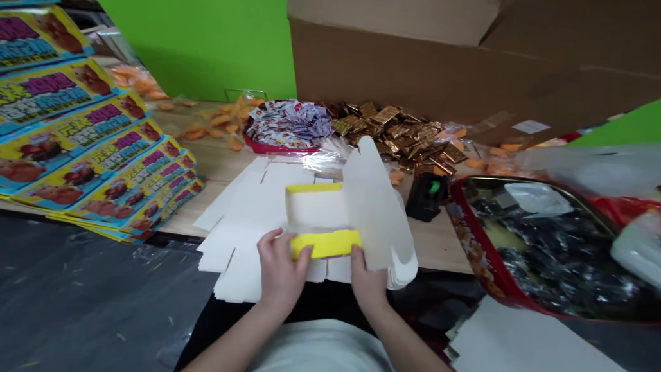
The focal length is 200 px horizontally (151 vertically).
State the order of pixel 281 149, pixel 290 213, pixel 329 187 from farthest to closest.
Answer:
pixel 281 149, pixel 329 187, pixel 290 213

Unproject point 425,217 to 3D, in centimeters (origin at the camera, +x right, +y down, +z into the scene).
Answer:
(22.3, 9.6, 51.0)

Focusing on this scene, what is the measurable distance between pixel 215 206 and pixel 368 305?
1.276ft

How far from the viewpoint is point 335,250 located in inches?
15.21

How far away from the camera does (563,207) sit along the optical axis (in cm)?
52.5

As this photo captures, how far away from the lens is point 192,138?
0.588 m

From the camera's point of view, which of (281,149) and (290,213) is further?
(281,149)

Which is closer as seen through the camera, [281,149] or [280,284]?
[280,284]

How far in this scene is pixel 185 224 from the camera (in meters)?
0.442

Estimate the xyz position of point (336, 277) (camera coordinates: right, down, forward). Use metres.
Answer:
(0.009, 0.227, 0.413)

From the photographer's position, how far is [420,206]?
1.624ft

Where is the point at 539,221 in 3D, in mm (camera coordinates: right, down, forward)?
(527, 116, 562)

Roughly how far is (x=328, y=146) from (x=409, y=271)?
41.5cm

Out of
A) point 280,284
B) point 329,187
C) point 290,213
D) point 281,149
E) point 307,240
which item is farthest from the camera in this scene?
point 281,149

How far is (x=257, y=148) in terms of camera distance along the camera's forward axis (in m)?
0.589

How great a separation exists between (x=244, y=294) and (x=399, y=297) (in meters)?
0.956

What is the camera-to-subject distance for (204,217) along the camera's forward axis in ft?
1.472

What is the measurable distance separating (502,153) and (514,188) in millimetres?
221

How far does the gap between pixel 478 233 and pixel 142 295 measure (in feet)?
4.303

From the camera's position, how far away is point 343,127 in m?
0.576

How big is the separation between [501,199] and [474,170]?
15.5 centimetres

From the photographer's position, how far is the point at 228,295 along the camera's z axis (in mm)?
372

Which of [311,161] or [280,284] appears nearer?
[280,284]
